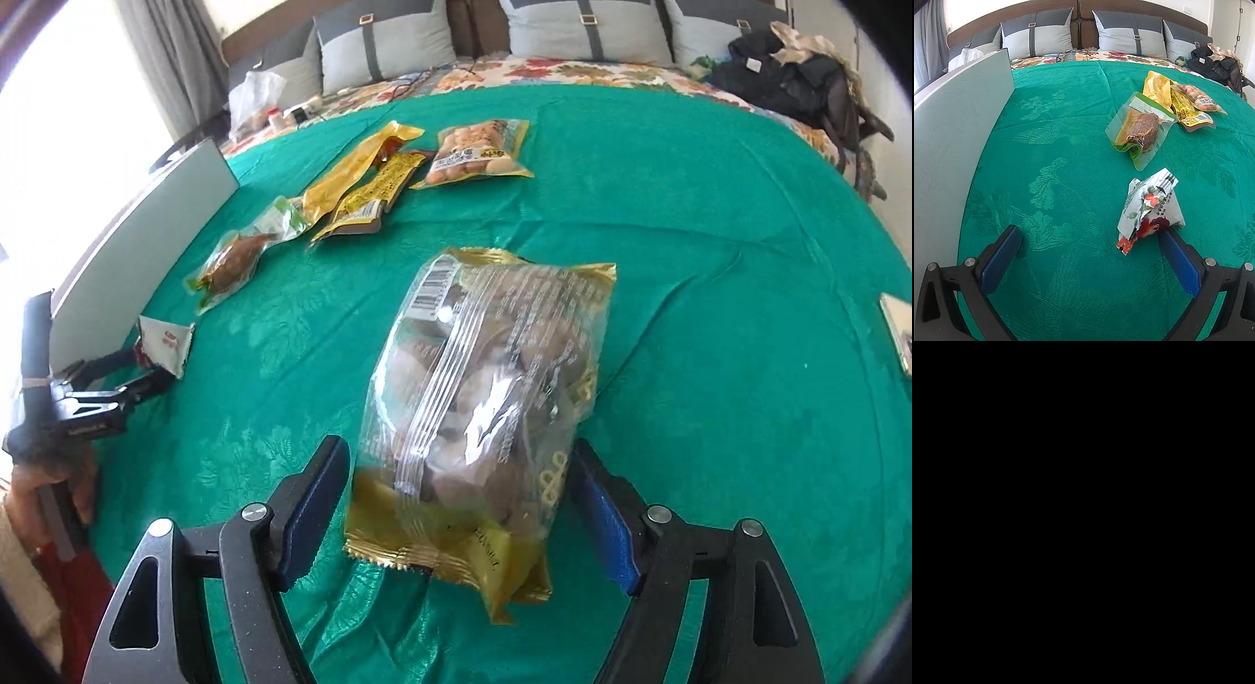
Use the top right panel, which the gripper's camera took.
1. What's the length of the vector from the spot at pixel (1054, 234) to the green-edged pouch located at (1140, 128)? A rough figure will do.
5 inches.
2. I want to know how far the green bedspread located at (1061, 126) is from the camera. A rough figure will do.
8 inches.
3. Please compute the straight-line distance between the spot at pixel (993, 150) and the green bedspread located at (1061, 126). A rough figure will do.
4 inches.
